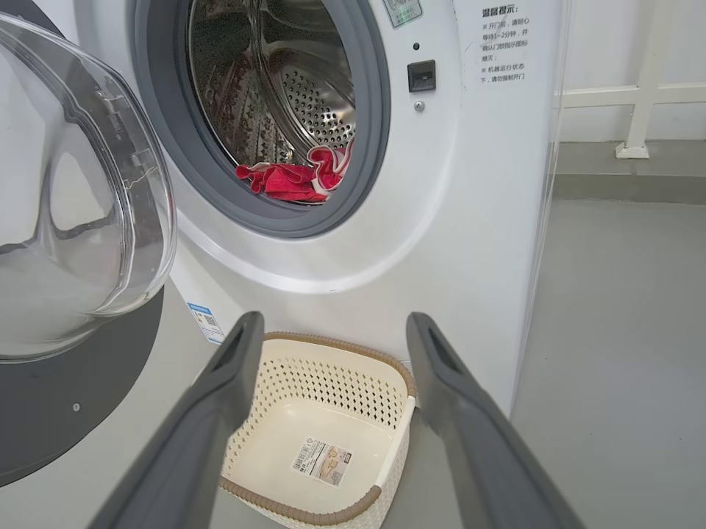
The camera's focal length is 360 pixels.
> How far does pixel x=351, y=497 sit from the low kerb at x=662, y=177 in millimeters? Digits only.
922
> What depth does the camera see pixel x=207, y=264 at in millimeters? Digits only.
556
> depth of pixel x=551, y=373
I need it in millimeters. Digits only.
569
